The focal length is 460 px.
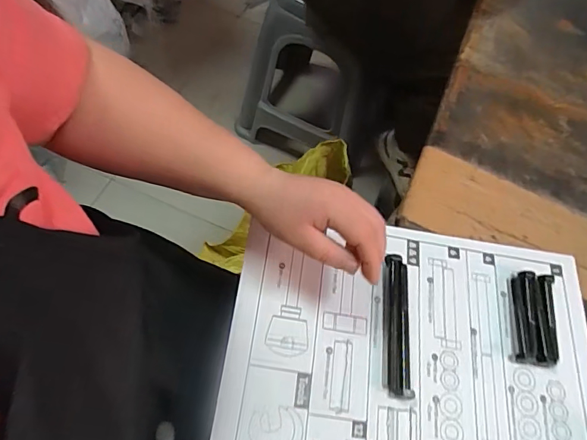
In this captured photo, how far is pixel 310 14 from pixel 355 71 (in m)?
0.167

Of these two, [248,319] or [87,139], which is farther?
[248,319]

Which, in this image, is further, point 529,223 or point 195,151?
point 529,223

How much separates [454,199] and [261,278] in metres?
0.237

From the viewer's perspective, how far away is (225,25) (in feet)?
5.999

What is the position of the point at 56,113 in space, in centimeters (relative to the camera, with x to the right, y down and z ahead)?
(-15.9, -7.1, 30.7)

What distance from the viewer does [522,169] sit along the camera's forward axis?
0.538 meters

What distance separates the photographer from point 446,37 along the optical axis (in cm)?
83.5

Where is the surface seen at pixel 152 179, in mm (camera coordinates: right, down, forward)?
(-118, -34, 384)

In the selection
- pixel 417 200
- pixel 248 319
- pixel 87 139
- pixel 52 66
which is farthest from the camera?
pixel 417 200

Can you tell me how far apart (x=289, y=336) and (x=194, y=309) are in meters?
0.122

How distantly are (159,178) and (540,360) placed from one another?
0.370 metres

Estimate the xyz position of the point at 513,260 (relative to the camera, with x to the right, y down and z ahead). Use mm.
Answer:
(222, 41, 456)

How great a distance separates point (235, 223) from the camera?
0.663m

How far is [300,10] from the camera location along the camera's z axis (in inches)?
41.90

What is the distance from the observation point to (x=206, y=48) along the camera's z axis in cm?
187.5

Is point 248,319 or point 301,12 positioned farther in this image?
point 301,12

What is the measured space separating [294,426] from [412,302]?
0.498 ft

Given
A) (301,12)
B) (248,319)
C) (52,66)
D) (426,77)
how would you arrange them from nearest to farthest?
1. (52,66)
2. (248,319)
3. (426,77)
4. (301,12)

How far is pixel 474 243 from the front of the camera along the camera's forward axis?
46.4 cm

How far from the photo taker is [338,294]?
16.42 inches

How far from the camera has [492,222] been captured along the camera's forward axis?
49.2 cm

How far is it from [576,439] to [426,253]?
0.201 meters
